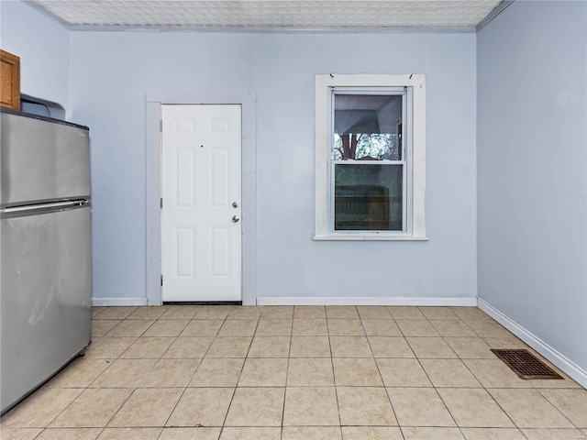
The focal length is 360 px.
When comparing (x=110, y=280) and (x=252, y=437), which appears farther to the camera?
(x=110, y=280)

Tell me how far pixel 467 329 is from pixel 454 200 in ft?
4.26

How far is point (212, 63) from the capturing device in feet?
12.0

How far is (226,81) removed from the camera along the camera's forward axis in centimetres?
367

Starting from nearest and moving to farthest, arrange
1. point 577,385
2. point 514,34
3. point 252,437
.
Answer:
point 252,437, point 577,385, point 514,34

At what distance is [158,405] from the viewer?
2023 millimetres

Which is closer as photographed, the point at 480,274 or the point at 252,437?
the point at 252,437

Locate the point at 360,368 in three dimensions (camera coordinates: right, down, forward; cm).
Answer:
(45, 100, 242)

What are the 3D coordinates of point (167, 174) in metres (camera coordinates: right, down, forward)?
(-1.31, -0.47, 3.73)

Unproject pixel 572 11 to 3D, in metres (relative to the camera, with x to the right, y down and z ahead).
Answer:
(1.79, -1.33, 2.30)

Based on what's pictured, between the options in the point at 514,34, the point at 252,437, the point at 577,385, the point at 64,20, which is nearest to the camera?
the point at 252,437

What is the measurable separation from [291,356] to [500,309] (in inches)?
79.2

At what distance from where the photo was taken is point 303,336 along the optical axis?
2.97m

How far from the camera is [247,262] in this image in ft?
12.2

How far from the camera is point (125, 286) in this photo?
378cm

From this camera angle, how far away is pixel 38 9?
3.24 metres

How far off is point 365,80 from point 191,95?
1.77 meters

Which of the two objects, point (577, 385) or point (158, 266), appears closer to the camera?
point (577, 385)

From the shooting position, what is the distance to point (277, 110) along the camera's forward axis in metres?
3.69

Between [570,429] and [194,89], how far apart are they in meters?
3.85

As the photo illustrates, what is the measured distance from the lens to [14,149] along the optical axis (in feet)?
6.23

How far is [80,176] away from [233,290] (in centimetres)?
187

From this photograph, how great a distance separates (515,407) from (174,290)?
10.1ft
